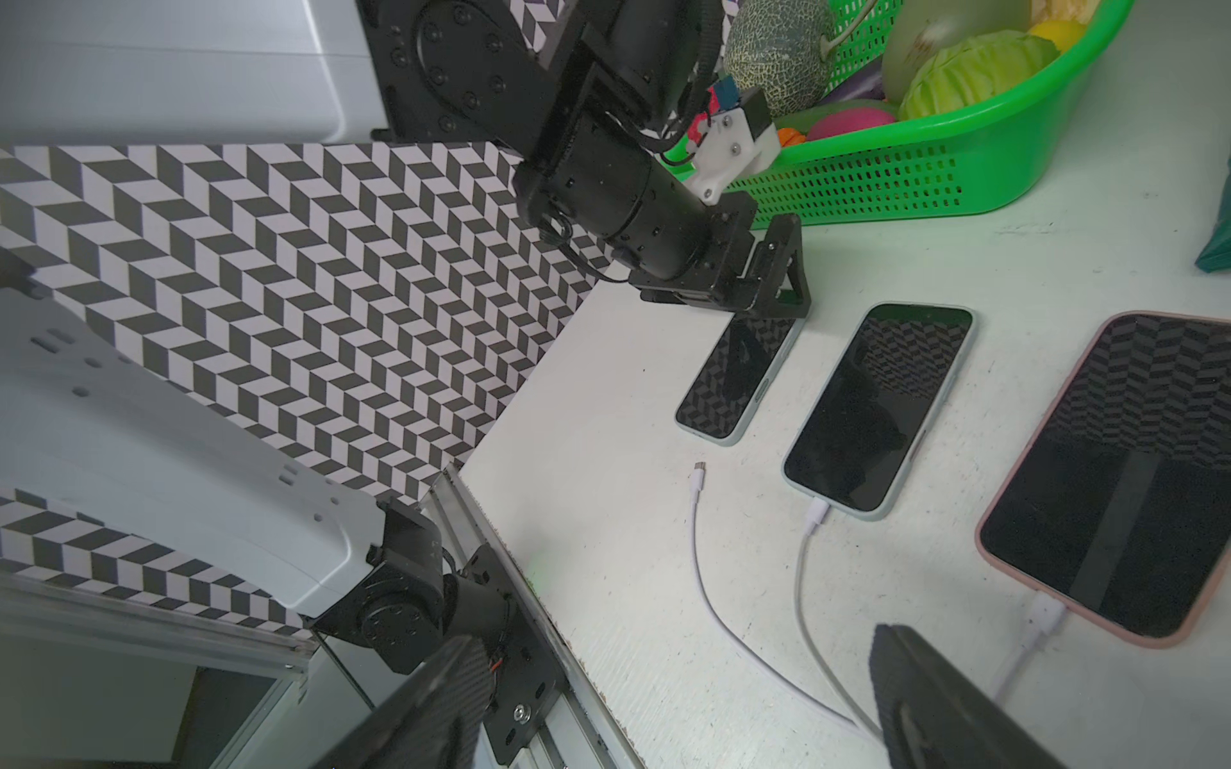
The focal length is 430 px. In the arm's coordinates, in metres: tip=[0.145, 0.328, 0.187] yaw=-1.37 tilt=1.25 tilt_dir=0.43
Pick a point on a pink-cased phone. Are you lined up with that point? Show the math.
Pink-cased phone: pixel (1120, 479)
Going straight down, the gripper lands at: (847, 732)
Gap right in the image ≈ 0.147 m
Gap up in the image ≈ 0.081 m
Image right, in the arm's axes = (cos(yaw), sin(yaw)) = (cos(-1.37), sin(-1.37)) = (0.199, -0.980)
Image up, in the arm's axes = (-sin(yaw), cos(yaw)) = (0.980, 0.199)
Move = gap right × image right + gap up × image up = 0.147 × (0.199, -0.980) + 0.081 × (0.980, 0.199) = (0.109, -0.128) m
Target = tip + move = (0.145, 0.328) + (0.109, -0.128) = (0.254, 0.200) m
Length of the move = √(0.109² + (-0.128)²) = 0.168 m
Lined up (within 0.02 m)? 0.168 ≥ 0.02, so no
